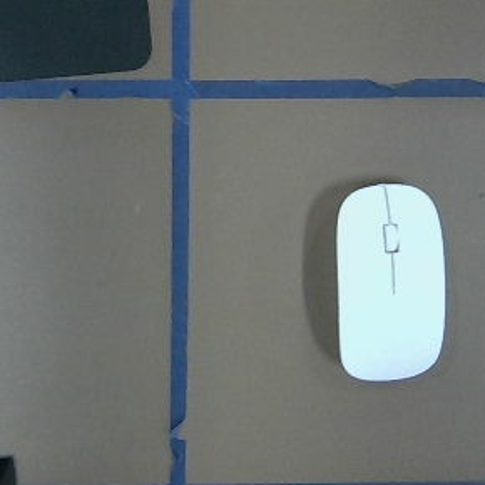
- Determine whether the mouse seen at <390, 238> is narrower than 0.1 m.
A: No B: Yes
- B
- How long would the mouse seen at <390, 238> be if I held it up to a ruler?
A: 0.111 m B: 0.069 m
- A
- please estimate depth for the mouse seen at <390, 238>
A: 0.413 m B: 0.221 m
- A
